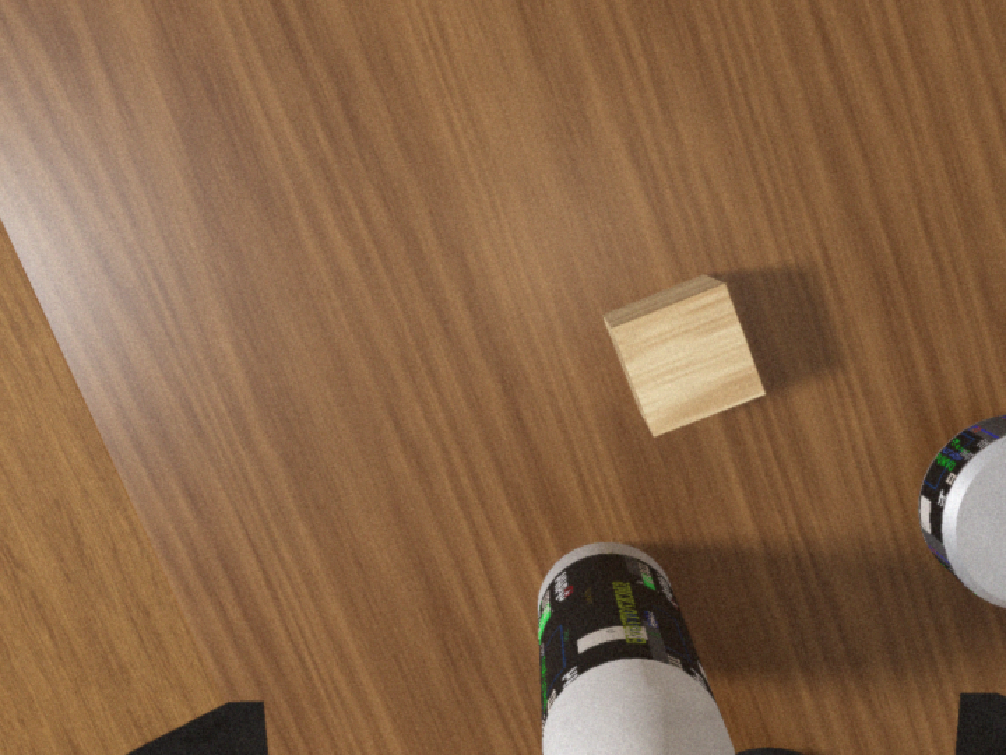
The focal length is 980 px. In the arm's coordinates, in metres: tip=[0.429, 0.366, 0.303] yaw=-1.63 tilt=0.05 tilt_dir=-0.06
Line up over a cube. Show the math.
Cube: pixel (683, 354)
Going straight down, the gripper lands at: (547, 352)
Gap right in the picture ≈ 0.055 m
Gap up in the picture ≈ 0.005 m
Picture right, in the arm's axes = (cos(yaw), sin(yaw)) = (cos(-1.63), sin(-1.63)) = (-0.059, -0.998)
Picture up, in the arm's axes = (-sin(yaw), cos(yaw)) = (0.998, -0.059)
Move = gap right * picture right + gap up * picture up = 0.055 * (-0.059, -0.998) + 0.005 * (0.998, -0.059) = (0.002, -0.055) m
Goal = tip + move = (0.429, 0.366) + (0.002, -0.055) = (0.431, 0.311) m
Distance to move = sqrt(0.002^2 + (-0.055)^2) = 0.055 m
Already lined up (within 0.02 m)? 0.055 >= 0.02, so no
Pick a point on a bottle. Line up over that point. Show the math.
Bottle: pixel (621, 662)
Going straight down, the gripper lands at: (547, 352)
Gap right in the picture ≈ 0.022 m
Gap up in the picture ≈ -0.093 m
Picture right, in the arm's axes = (cos(yaw), sin(yaw)) = (cos(-1.63), sin(-1.63)) = (-0.059, -0.998)
Picture up, in the arm's axes = (-sin(yaw), cos(yaw)) = (0.998, -0.059)
Move = gap right * picture right + gap up * picture up = 0.022 * (-0.059, -0.998) + (-0.093) * (0.998, -0.059) = (-0.094, -0.016) m
Goal = tip + move = (0.429, 0.366) + (-0.094, -0.016) = (0.335, 0.350) m
Distance to move = sqrt((-0.094)^2 + (-0.016)^2) = 0.095 m
Already lined up (within 0.02 m)? 0.095 >= 0.02, so no
